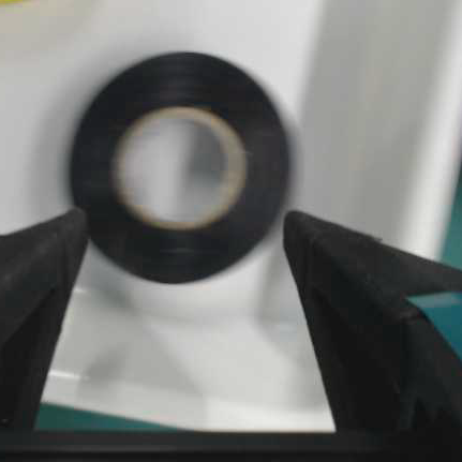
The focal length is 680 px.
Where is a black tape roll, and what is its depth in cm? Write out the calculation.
Position in the image: (194, 80)
Opposite edges: (134, 65), (225, 267)
Apparent size = sqrt((225 - 134)**2 + (267 - 65)**2) = 222 px
Physical size ~ 6.7 cm
Depth = focal length * physical size / apparent size = 680 * 6.7 / 222 = 20.5 cm
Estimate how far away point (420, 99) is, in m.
0.19
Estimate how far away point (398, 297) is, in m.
0.10
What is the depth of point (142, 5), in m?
0.23
